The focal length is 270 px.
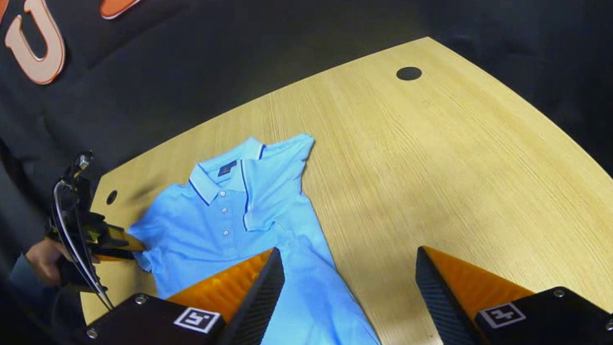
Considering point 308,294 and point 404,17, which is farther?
point 404,17

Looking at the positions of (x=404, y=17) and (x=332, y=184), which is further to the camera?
(x=404, y=17)

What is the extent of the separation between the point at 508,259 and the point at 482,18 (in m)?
0.592

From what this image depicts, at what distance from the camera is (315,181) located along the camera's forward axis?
38.7 centimetres

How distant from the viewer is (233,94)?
0.587 metres

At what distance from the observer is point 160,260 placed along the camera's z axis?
0.386 metres

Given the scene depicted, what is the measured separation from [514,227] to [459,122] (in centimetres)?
20.3

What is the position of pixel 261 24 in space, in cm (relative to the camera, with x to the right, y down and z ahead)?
(-9.8, -32.2, 43.9)

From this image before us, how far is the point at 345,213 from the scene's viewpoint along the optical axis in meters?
0.335

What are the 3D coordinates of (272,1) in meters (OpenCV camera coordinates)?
(-0.077, -0.355, 0.395)

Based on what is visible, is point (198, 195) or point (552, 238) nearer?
point (552, 238)

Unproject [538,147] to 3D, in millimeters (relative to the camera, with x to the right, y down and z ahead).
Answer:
(316, -27, 261)

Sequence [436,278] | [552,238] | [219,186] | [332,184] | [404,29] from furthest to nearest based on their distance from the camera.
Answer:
[404,29] > [219,186] > [332,184] > [552,238] > [436,278]

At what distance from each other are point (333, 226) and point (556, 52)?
0.673 metres

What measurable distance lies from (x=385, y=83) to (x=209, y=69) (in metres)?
0.376

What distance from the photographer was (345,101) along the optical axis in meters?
0.483

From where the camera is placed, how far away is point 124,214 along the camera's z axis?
517 mm

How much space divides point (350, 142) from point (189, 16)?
1.325 ft

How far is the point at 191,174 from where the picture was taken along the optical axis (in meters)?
0.492

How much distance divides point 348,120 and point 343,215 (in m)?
0.202

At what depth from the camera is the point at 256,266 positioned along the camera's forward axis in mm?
132

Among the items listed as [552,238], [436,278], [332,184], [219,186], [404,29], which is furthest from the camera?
[404,29]

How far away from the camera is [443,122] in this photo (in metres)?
0.360
